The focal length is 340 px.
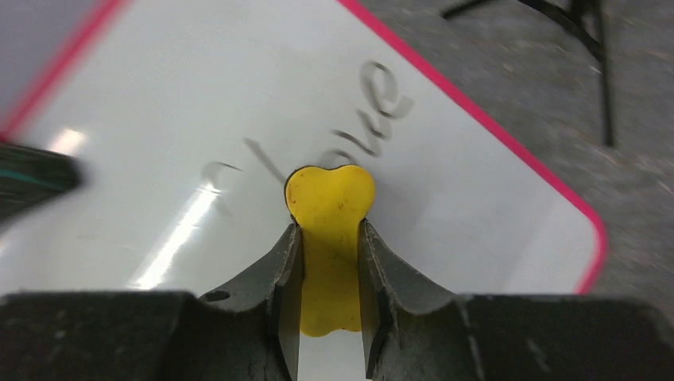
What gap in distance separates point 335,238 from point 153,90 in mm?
98

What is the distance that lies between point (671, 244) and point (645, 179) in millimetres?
43

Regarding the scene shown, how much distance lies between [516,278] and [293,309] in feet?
0.40

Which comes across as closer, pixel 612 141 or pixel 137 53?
pixel 137 53

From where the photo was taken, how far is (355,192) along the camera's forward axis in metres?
0.14

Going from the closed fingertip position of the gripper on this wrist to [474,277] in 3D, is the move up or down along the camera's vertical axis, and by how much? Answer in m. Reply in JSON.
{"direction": "down", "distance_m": 0.024}

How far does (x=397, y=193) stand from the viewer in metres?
0.16

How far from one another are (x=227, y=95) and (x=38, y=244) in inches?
4.17

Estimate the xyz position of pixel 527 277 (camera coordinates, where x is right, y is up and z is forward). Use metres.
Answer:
(0.093, -0.042, 0.165)

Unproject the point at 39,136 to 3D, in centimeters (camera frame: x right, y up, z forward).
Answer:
(-12.4, 2.3, 14.3)

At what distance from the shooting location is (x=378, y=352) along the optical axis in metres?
0.08

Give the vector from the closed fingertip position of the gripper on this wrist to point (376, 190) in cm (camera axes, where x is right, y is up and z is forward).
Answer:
(2.0, 1.7, 0.6)

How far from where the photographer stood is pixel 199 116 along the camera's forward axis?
0.15 m

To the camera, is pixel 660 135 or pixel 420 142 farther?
pixel 660 135

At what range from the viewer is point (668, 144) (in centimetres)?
22.2

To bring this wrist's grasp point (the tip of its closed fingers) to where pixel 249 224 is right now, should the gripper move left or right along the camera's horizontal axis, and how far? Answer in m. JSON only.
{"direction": "left", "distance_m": 0.037}

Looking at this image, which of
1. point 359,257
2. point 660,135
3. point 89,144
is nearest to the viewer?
point 359,257

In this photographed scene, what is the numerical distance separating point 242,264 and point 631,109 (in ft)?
0.91

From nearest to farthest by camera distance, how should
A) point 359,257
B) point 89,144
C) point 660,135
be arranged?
point 359,257 → point 89,144 → point 660,135

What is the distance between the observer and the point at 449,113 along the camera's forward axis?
0.500 feet

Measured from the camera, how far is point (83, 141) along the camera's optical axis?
0.474ft

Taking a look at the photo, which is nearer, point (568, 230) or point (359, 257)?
point (359, 257)

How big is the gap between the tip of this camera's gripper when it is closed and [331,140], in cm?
3.9

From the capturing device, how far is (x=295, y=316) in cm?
10.1

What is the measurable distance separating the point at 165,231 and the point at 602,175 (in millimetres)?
270

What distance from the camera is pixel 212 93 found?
0.14 metres

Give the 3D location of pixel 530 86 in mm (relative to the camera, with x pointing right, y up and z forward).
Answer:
(156, 85, 273)
